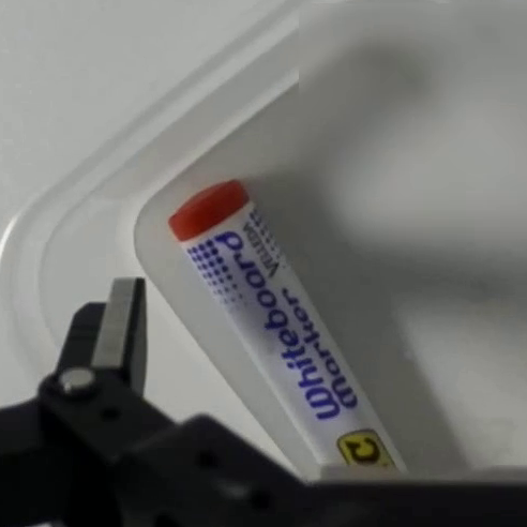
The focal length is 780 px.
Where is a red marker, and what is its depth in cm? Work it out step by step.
Position in the image: (268, 317)
Edge pixels: (255, 357), (321, 319)
Size in pixels = sqrt((321 - 255)^2 + (357 - 319)^2) = 76 px
Real size: about 1.7 cm
Distance = focal length * real size / size in pixels = 780 * 1.7 / 76 = 17.4 cm
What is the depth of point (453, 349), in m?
0.19
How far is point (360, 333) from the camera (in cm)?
19.6
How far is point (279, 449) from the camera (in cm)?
20.6
